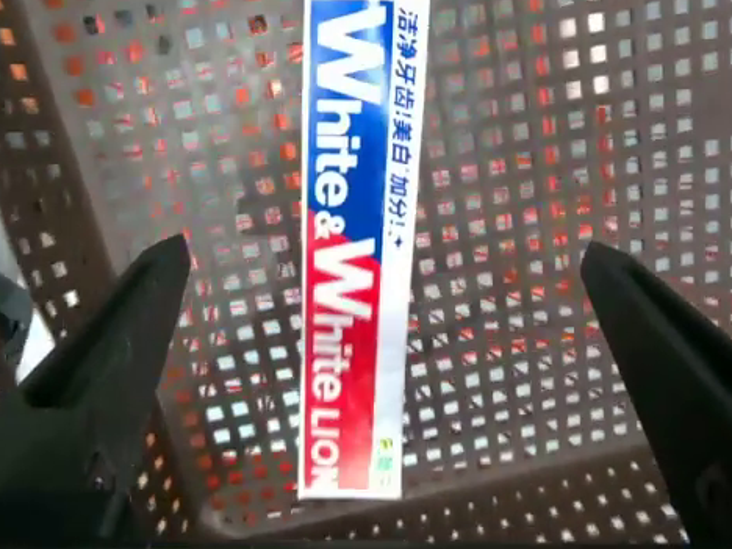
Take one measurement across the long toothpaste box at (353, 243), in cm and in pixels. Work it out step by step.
Actual size ≈ 3.4 cm
Opposite edges: (304, 242), (413, 245)
Size in the image = √((413 - 304)² + (245 - 242)²) = 109 px
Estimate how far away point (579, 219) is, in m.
0.209
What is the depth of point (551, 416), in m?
0.234
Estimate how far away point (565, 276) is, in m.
0.216
